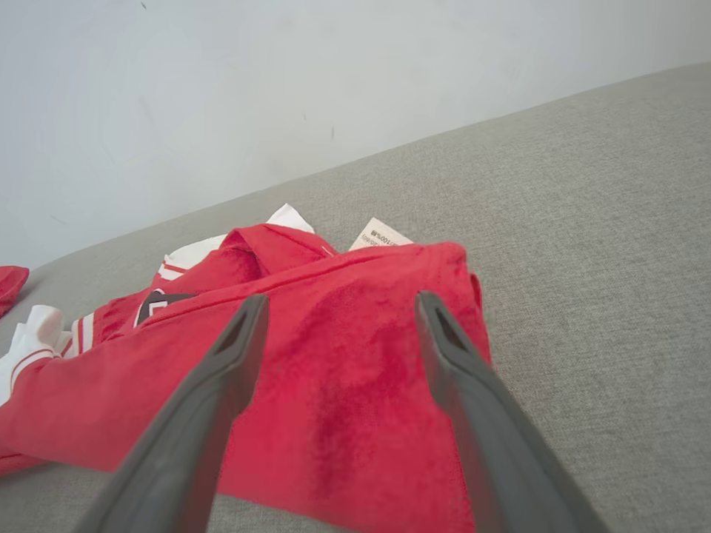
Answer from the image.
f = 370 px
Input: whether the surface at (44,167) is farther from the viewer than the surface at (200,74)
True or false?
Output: True.
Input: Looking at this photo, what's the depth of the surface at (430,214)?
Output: 0.263 metres.
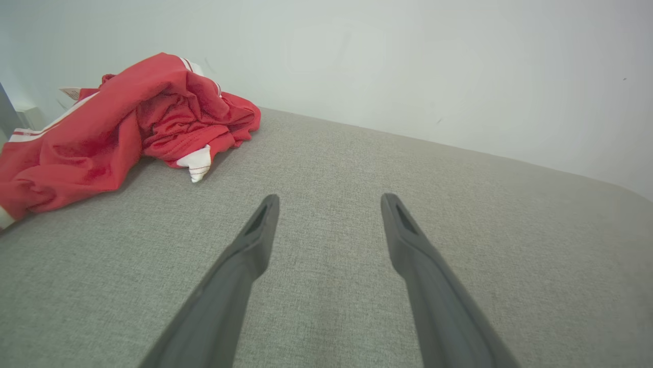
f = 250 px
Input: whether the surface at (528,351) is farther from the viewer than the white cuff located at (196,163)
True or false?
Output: False.
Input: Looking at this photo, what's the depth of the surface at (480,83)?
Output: 0.568 metres.
